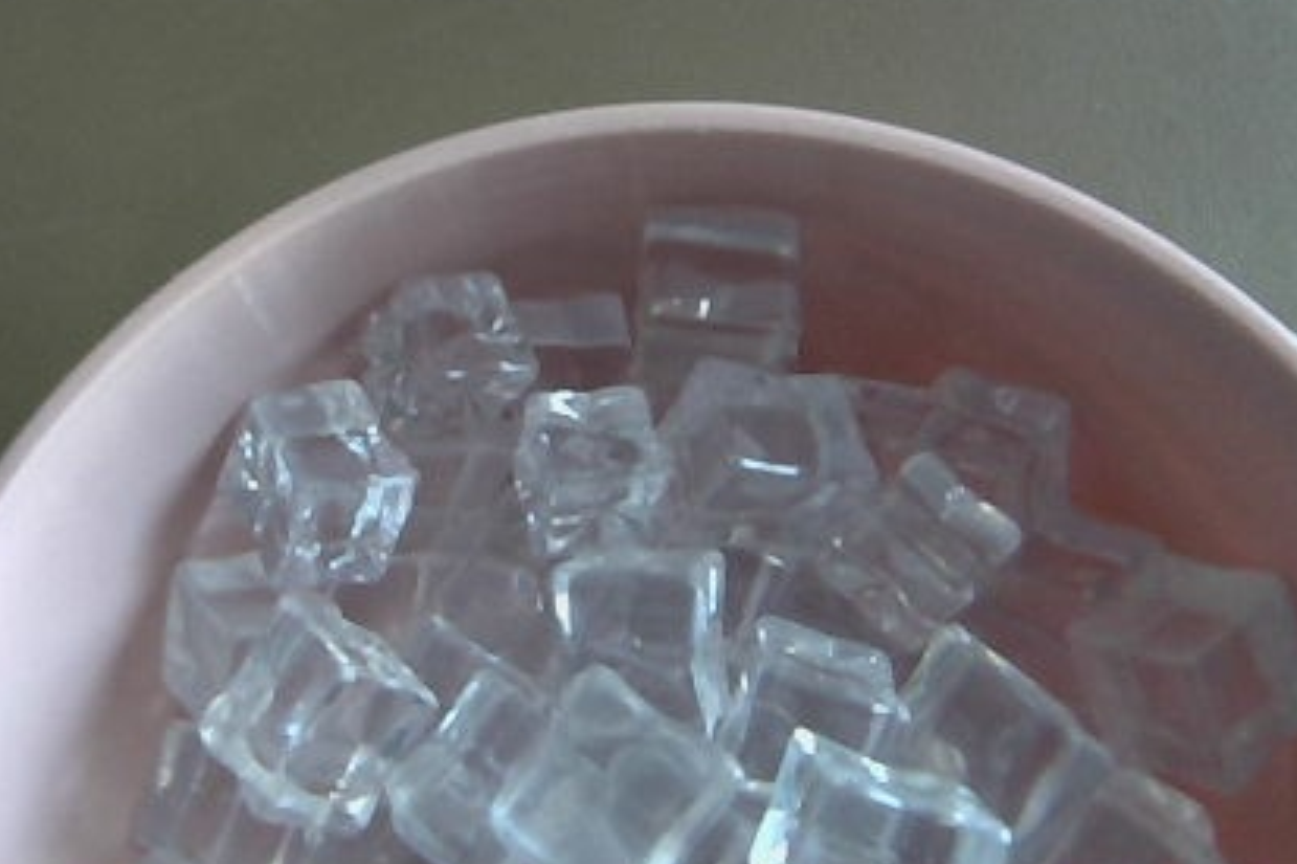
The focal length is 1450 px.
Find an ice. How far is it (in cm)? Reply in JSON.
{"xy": [318, 482], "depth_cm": 21.6}
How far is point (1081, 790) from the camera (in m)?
0.204
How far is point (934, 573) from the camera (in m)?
0.207
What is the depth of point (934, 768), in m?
0.203
